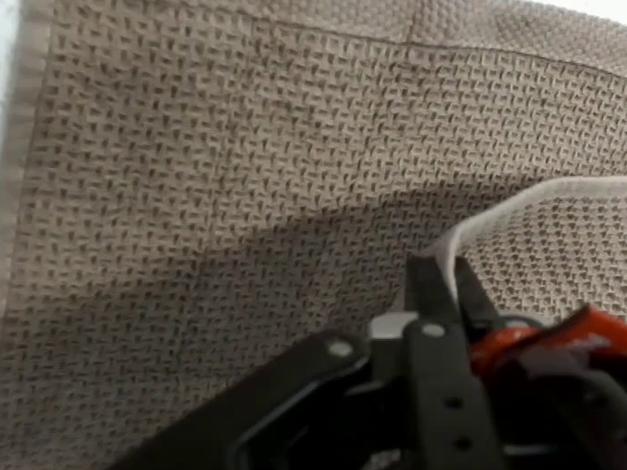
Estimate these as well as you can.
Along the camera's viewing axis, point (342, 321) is 24.8 cm out.
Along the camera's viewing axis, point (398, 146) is 22.6 cm out.
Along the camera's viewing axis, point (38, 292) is 20.0 cm out.
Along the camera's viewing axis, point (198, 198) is 20.7 cm out.
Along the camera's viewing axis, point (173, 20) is 18.2 cm out.
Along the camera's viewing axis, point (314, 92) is 20.7 cm out.
